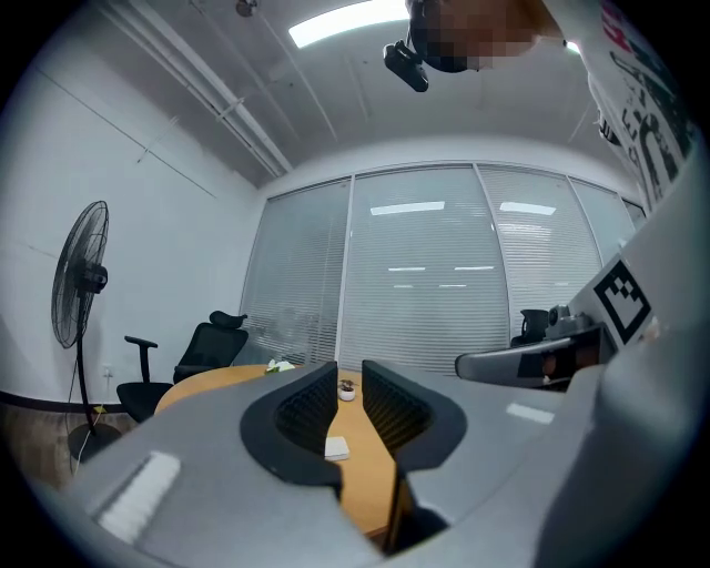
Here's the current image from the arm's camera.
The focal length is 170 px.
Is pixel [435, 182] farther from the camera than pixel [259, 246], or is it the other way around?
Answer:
pixel [259, 246]
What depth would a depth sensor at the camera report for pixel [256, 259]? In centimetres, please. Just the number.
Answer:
158
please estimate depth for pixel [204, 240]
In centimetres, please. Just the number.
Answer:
126
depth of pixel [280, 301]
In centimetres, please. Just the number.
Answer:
136
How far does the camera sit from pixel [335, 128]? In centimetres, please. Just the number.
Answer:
179
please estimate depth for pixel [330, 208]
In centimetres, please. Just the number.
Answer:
145
